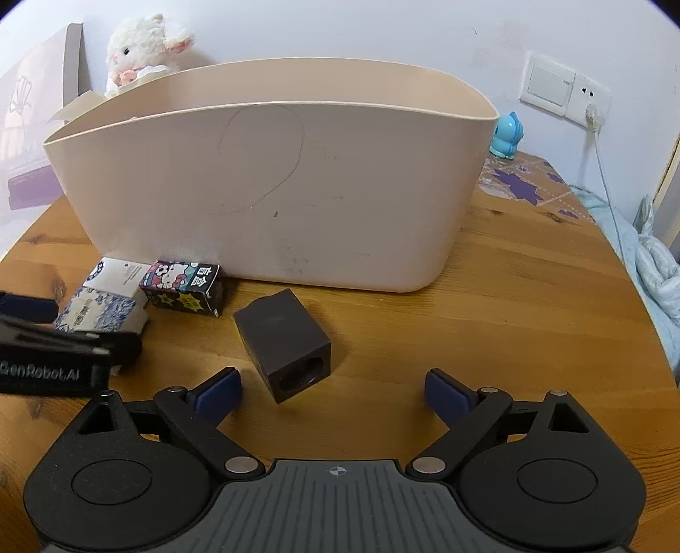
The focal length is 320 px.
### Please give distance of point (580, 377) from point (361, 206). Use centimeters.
17.4

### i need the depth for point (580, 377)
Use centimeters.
15.8

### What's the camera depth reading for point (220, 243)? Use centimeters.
16.6

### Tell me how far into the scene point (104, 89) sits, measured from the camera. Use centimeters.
38.6

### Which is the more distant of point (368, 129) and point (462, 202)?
point (462, 202)

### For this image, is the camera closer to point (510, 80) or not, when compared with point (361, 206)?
no

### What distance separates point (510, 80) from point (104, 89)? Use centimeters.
72.2

